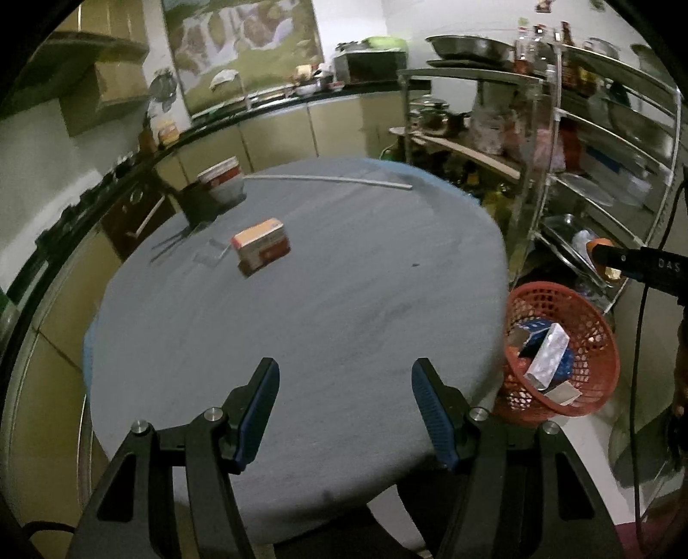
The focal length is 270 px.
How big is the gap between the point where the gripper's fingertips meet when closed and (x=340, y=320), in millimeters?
181

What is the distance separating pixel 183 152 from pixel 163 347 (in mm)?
1490

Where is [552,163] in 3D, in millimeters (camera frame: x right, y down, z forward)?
(528, -333, 445)

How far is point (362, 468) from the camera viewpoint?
195mm

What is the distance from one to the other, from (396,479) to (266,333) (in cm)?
22.2

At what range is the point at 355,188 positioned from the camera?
548 mm

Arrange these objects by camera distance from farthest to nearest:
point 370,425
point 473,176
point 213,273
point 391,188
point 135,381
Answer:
point 473,176 > point 391,188 > point 213,273 > point 135,381 > point 370,425

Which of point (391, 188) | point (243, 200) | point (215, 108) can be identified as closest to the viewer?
point (391, 188)

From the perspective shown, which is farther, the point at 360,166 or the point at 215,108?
the point at 215,108

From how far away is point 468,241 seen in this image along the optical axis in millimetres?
371

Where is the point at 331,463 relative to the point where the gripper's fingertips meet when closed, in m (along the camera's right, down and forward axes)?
(-0.011, 0.115, 0.070)

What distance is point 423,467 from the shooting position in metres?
0.201

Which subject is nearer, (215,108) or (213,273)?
(213,273)

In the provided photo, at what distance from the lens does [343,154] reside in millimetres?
1543

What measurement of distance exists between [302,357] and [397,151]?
1629mm

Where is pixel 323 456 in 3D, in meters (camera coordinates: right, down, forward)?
(-0.018, 0.146, 0.206)

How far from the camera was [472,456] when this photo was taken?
60mm

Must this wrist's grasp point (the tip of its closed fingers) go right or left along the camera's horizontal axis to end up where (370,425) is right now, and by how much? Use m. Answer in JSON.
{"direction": "right", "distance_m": 0.025}

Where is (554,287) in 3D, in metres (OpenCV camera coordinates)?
(0.367, -0.013, 0.350)

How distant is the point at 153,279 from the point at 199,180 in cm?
26.0

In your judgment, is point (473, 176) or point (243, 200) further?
point (473, 176)

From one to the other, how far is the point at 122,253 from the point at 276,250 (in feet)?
2.259

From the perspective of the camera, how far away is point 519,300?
364mm

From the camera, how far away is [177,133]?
1.450 meters

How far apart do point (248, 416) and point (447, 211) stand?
0.459m

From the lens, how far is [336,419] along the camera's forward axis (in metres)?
0.230

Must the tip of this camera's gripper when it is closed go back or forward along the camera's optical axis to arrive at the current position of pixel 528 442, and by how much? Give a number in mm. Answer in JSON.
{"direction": "back", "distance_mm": 69}
